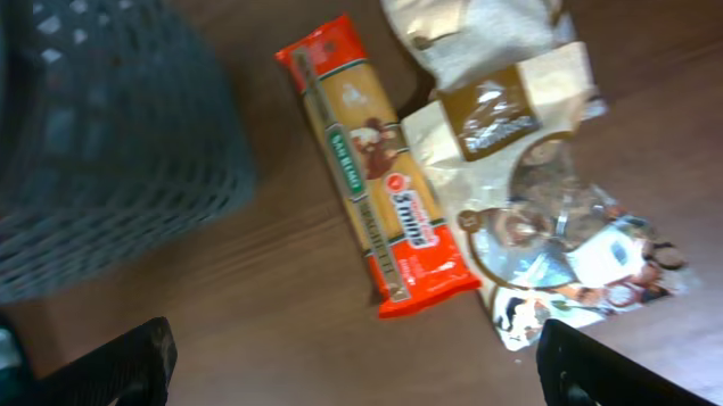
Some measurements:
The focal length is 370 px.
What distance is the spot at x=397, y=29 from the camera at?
383 millimeters
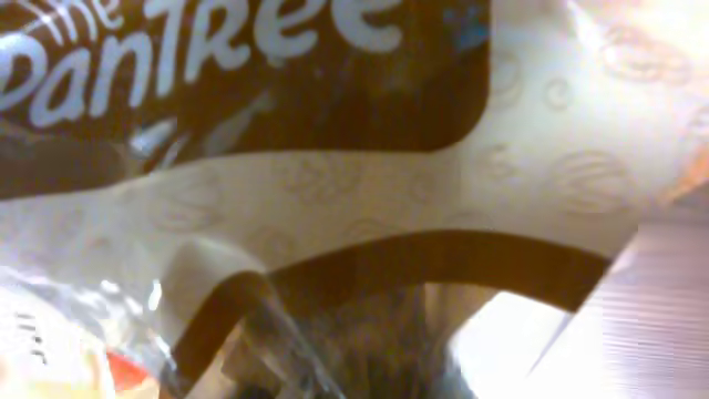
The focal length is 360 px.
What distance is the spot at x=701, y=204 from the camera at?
115 millimeters
